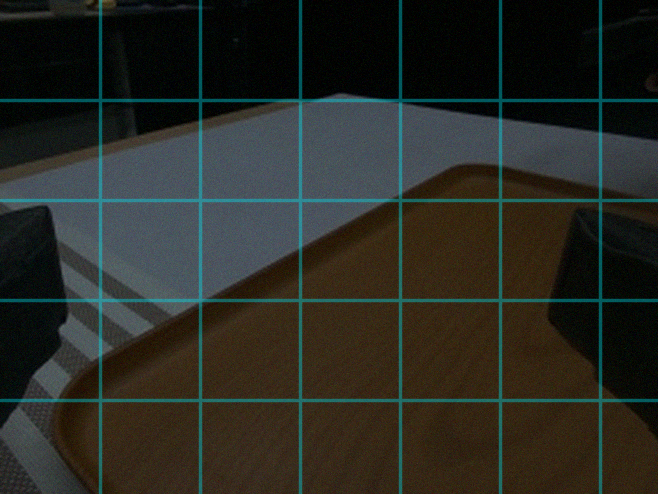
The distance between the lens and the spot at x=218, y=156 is 472 mm.
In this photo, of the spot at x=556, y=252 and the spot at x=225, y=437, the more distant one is the spot at x=556, y=252.
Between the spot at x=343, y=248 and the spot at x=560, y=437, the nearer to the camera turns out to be the spot at x=560, y=437.
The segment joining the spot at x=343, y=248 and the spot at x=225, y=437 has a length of 155 mm.
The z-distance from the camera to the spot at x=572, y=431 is 194 mm.
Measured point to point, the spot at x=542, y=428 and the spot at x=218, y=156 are 369 mm apart.
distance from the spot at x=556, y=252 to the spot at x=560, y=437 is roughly 154 mm
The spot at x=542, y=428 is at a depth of 194 mm.
